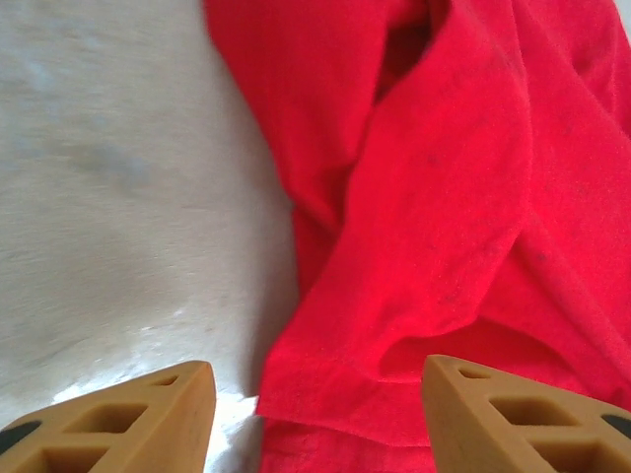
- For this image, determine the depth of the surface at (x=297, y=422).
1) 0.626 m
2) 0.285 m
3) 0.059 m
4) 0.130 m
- 4
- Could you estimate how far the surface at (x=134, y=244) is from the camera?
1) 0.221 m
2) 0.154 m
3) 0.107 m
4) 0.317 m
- 3
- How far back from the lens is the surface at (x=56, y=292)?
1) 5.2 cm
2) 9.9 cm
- 2
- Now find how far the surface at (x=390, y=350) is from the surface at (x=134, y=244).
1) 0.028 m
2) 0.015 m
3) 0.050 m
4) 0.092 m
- 4
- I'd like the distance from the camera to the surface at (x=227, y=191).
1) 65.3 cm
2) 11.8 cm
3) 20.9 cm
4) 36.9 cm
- 2
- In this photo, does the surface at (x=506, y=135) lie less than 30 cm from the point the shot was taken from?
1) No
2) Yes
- 2
